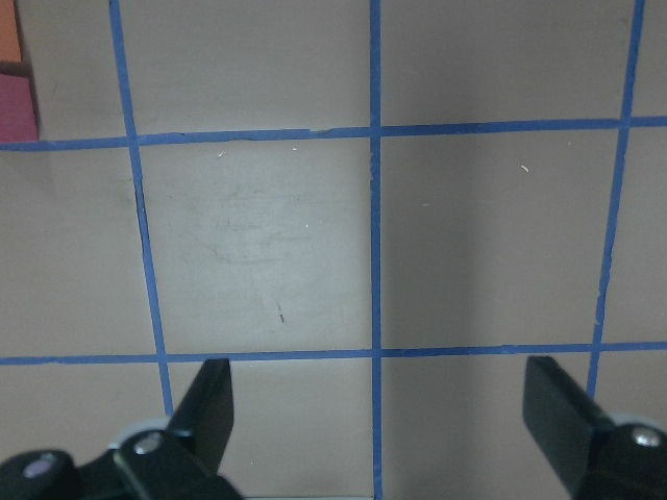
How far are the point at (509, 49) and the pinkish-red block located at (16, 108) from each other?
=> around 460 mm
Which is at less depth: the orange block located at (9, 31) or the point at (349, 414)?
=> the orange block located at (9, 31)
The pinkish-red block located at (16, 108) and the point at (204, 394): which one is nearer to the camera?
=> the point at (204, 394)
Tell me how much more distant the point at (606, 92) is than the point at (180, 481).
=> around 378 mm
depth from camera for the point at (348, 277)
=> around 516 mm
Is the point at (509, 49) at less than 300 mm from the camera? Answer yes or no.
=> no
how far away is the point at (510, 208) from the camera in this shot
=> around 493 mm
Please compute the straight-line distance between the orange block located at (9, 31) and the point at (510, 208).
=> around 507 mm
